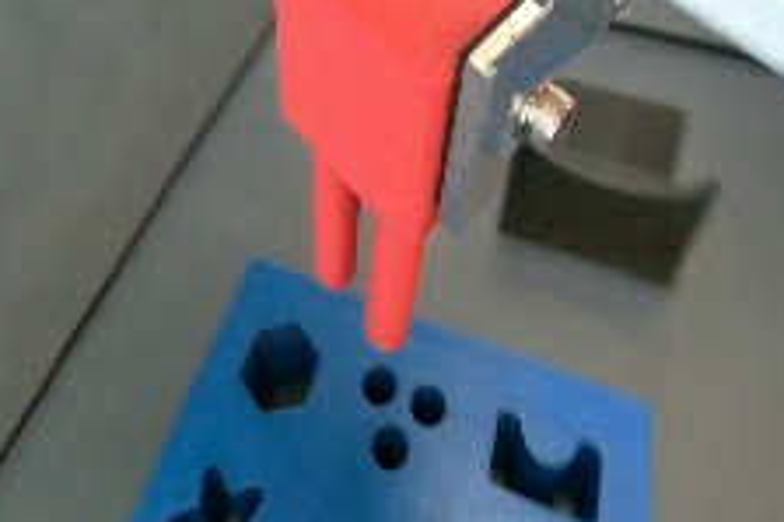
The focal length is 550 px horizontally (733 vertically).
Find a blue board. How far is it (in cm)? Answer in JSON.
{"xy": [495, 502], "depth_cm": 25.7}
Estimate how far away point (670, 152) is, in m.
0.41
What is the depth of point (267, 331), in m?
0.31
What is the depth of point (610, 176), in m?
0.42
